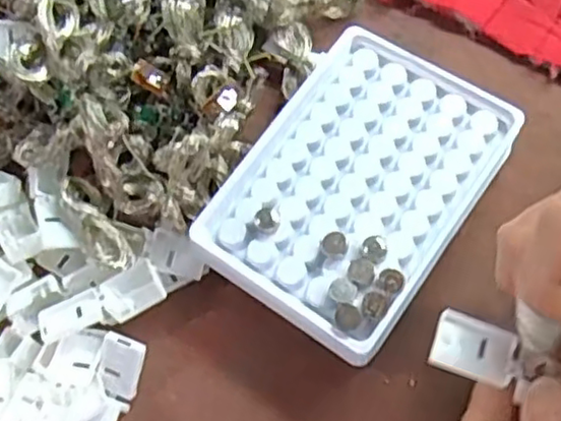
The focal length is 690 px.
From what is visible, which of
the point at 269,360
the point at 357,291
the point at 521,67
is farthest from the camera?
the point at 521,67

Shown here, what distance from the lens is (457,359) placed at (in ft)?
0.77

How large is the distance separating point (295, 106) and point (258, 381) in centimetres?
12.8

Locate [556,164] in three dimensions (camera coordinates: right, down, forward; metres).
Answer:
(0.134, -0.022, 0.330)

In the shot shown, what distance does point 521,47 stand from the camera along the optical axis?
35.0cm

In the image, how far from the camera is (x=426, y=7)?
368 millimetres

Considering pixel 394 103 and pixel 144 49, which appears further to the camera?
pixel 144 49

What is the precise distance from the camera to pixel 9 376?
0.30 meters

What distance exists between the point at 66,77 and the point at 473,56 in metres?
0.21

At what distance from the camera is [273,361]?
1.019ft

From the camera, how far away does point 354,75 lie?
325mm

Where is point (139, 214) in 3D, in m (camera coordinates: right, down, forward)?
(-0.069, 0.002, 0.339)

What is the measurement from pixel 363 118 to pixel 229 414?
0.15 metres

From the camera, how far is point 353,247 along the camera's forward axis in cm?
29.1

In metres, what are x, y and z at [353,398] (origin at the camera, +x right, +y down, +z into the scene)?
(0.032, 0.082, 0.300)

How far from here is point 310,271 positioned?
29.3 centimetres

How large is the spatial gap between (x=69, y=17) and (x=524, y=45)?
230 millimetres

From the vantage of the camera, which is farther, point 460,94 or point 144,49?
point 144,49

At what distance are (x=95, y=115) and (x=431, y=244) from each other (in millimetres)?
161

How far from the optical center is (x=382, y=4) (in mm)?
374

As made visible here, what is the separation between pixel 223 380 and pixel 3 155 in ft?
0.54

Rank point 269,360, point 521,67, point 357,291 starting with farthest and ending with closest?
1. point 521,67
2. point 269,360
3. point 357,291

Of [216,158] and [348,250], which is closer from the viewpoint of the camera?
[348,250]
